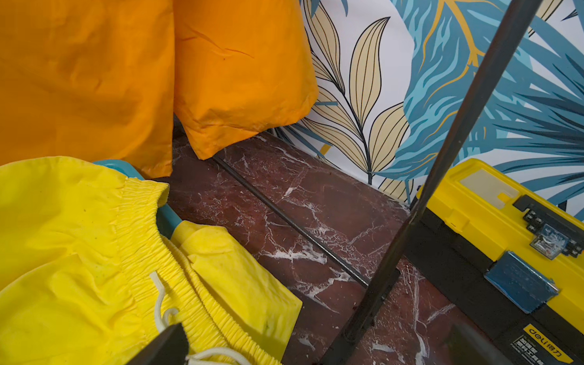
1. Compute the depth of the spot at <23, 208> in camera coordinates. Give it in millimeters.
Looks like 314 millimeters.
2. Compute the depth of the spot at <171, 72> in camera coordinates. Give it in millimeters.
Looks like 456 millimeters.
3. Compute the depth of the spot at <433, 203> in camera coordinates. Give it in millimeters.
Looks like 413 millimeters.
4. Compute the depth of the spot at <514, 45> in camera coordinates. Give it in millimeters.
Looks like 131 millimeters.
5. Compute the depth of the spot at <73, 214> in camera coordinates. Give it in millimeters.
Looks like 335 millimeters.
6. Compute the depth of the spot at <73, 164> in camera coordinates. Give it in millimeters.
Looks like 340 millimeters.
